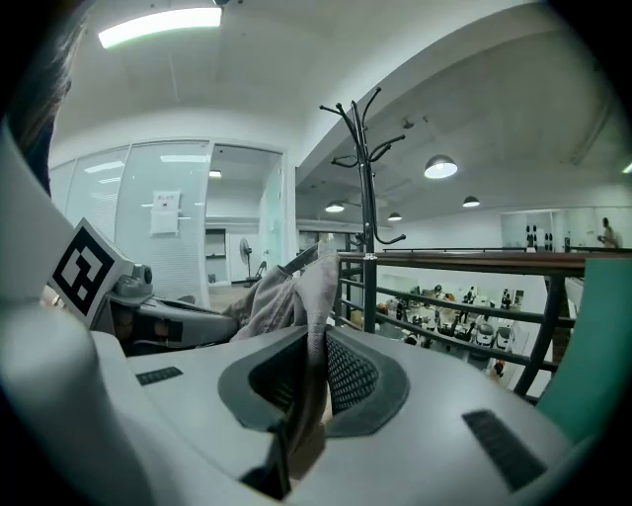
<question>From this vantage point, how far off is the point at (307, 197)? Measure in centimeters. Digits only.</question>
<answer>481</answer>
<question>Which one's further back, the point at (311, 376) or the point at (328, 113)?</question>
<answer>point at (328, 113)</answer>
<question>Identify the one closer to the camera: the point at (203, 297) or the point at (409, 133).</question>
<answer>point at (203, 297)</answer>
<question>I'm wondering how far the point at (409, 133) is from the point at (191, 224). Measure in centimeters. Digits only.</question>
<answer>384</answer>
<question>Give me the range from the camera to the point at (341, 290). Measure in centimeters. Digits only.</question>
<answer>129</answer>
